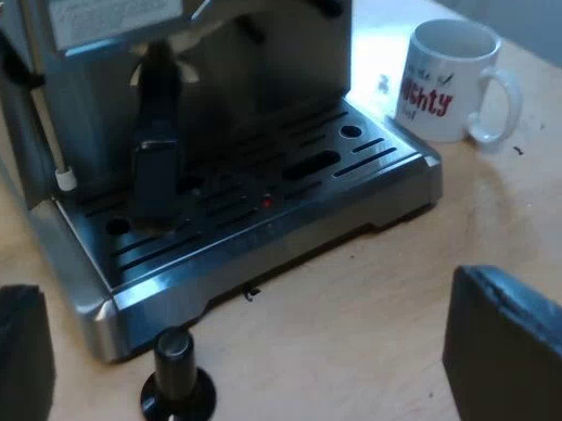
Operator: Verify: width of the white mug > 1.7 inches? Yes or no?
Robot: yes
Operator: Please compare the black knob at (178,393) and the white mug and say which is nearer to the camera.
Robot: the black knob
